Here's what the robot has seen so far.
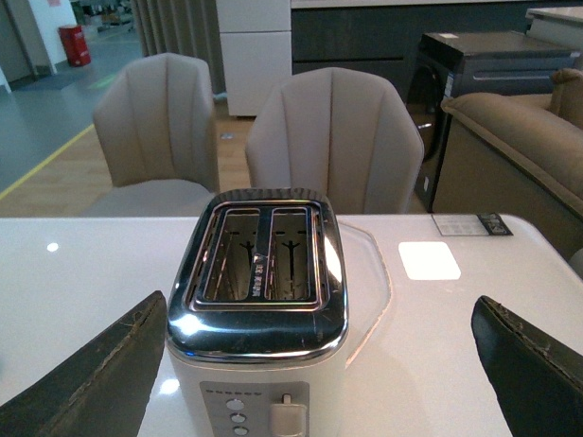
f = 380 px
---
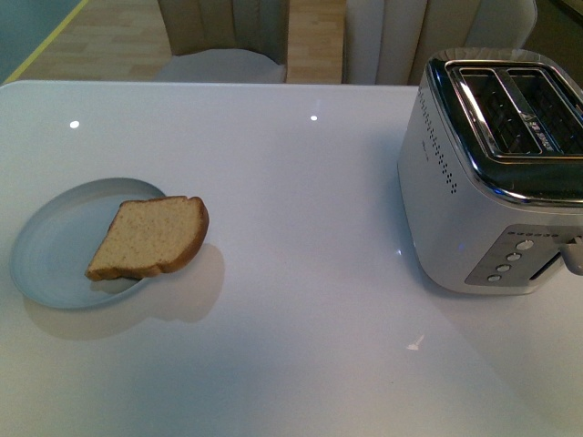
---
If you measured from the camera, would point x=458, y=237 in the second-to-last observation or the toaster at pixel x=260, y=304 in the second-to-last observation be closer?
The toaster at pixel x=260, y=304 in the second-to-last observation
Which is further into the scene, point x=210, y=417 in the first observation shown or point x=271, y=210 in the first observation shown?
Point x=271, y=210 in the first observation shown
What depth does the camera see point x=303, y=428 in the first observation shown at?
About 28.2 cm
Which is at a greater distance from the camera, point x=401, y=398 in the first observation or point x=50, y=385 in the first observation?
Point x=401, y=398 in the first observation
